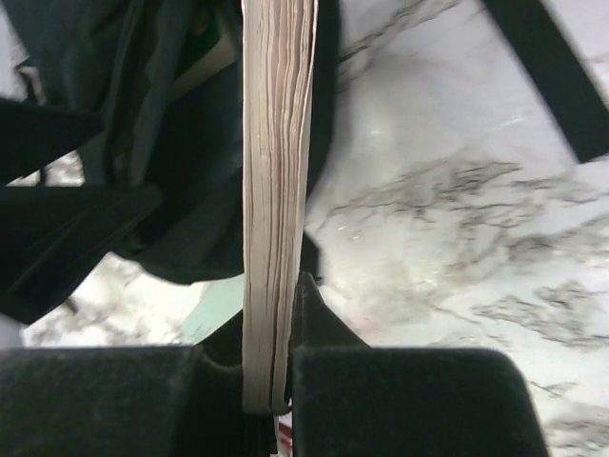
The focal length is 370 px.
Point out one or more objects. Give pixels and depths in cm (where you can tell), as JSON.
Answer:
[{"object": "black strap", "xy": [547, 67], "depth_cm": 21.0}, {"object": "bag", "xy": [163, 143]}]

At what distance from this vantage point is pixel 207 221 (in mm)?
258

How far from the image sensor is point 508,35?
21.6 cm

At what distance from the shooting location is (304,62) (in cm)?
7.6

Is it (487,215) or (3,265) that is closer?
(3,265)

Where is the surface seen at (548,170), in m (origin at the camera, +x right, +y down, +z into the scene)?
(0.143, -0.036, 0.219)

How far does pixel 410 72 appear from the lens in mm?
248

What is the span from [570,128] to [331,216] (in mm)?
165

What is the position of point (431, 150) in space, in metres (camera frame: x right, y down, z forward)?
(0.084, -0.054, 0.251)

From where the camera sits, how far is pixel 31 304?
16.8 centimetres

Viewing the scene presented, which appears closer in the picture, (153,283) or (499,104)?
(499,104)

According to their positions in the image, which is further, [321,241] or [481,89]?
[321,241]

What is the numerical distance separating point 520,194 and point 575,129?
0.04 metres

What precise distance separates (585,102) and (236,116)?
0.23m

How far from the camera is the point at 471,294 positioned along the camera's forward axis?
256 millimetres

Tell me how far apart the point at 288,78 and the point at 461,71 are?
199mm

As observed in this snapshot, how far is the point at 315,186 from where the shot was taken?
0.30 metres

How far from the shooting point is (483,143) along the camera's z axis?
0.23 meters
